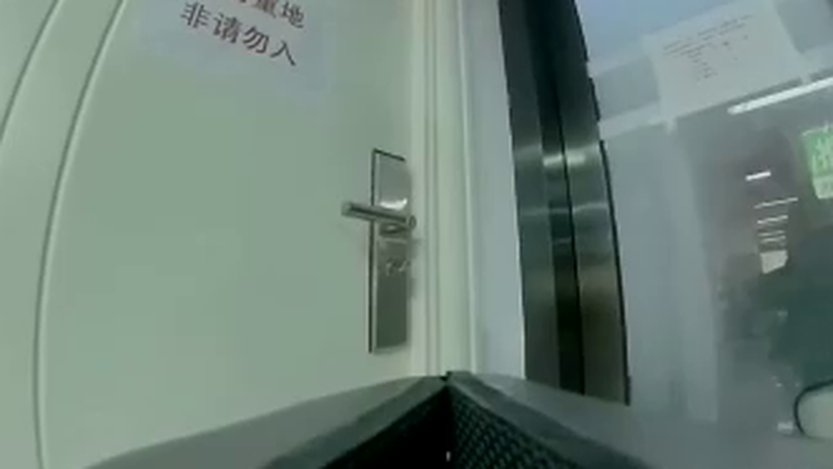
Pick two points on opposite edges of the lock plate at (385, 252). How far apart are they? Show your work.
Actual span ≈ 33.0 cm
Edge pixels: (390, 154), (390, 349)
Apparent span = 349 - 154 = 195 px
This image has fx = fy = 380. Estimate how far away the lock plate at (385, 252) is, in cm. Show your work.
Distance from the camera = focal length · actual span / apparent span = 380 · 33.0 / 195 = 64.3 cm
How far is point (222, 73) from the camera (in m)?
0.475
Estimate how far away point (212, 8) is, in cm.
47.5
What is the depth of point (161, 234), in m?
0.387
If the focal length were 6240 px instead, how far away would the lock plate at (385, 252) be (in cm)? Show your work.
Distance from the camera = focal length · actual span / apparent span = 6240 · 33.0 / 195 = 1056.0 cm
